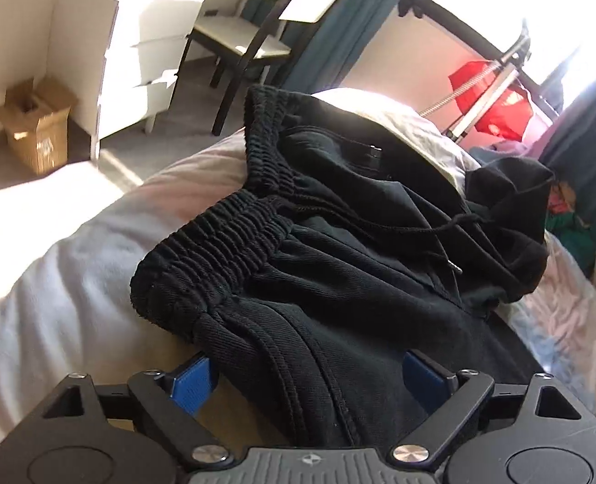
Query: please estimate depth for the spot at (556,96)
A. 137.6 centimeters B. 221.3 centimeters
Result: A.
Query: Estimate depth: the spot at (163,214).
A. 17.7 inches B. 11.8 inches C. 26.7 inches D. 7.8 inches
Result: B.
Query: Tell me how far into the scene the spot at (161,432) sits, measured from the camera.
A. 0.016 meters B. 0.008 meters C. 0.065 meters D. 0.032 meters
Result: C.
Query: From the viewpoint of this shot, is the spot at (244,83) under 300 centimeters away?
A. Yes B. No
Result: A.
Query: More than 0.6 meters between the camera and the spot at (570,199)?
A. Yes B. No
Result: A.
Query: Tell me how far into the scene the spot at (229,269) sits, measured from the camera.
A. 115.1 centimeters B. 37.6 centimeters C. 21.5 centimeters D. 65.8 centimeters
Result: C.
